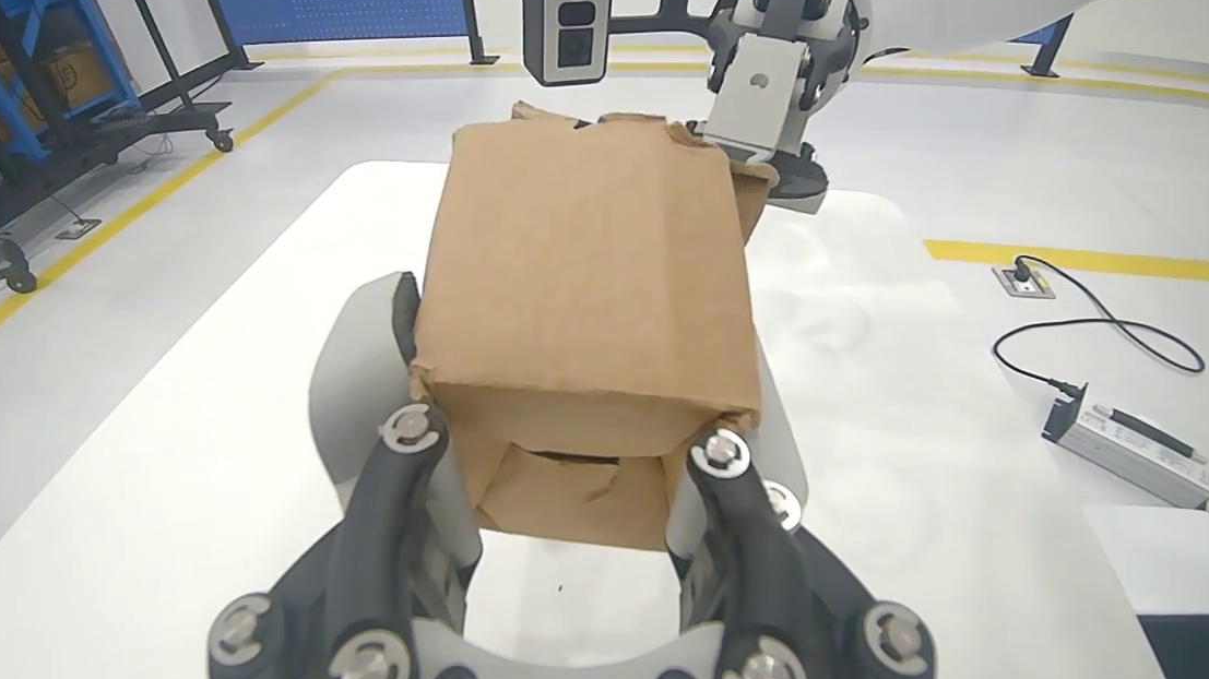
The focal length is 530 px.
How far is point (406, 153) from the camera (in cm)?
204.2
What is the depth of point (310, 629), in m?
0.07
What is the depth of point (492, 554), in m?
0.27
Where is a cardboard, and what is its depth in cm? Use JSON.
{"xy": [587, 330], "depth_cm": 10.2}
